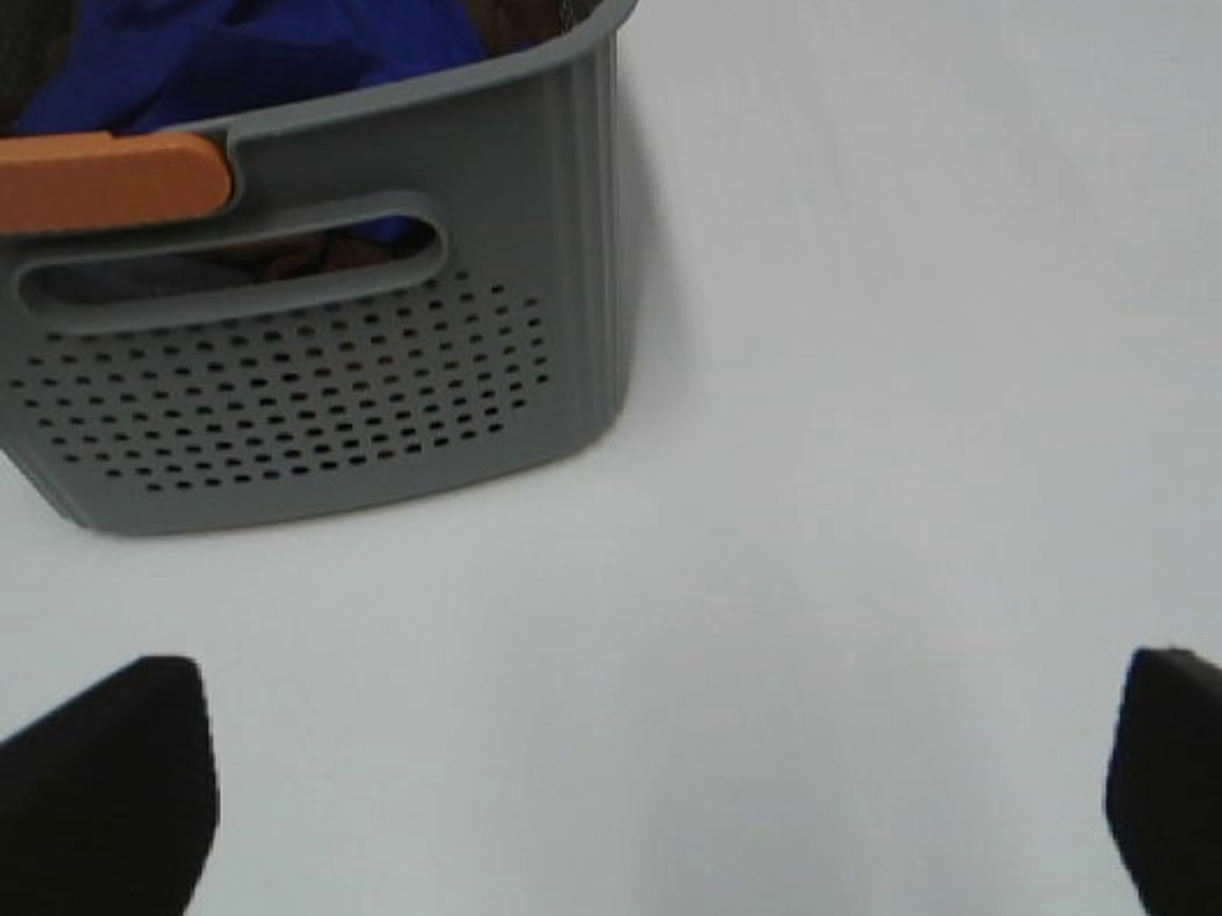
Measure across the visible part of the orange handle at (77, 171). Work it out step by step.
Physical span: about 2.6 cm
Opposite edges: (76, 136), (81, 233)
Apparent span = sqrt((81 - 76)^2 + (233 - 136)^2) = 97 px
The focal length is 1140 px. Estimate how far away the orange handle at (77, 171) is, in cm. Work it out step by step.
Distance from the camera = focal length * physical span / apparent span = 1140 * 2.6 / 97 = 30.6 cm
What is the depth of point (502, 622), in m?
0.423
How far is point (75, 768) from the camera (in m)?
0.094
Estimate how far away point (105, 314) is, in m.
0.341
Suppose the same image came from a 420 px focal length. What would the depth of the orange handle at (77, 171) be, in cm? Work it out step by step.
Distance from the camera = focal length * physical span / apparent span = 420 * 2.6 / 97 = 11.3 cm
